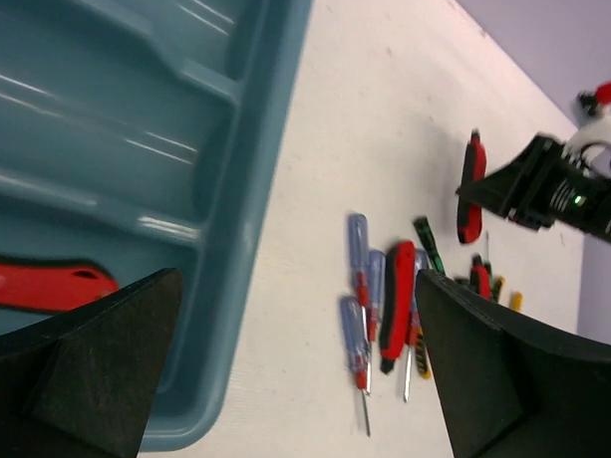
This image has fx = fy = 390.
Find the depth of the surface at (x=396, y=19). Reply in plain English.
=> Approximately 49.6 cm.
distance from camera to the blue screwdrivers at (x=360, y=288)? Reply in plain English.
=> Roughly 42.8 cm.
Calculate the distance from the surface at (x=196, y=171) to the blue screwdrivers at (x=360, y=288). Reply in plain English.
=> Around 21.4 cm, point to point.
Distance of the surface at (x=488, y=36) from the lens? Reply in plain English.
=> I'd say 62.2 cm.
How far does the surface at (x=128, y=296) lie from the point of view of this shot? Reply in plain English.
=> Its depth is about 11.3 cm.
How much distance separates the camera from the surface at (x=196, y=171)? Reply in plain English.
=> The depth is 32.7 cm.
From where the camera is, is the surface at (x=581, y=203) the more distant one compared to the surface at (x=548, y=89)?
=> no
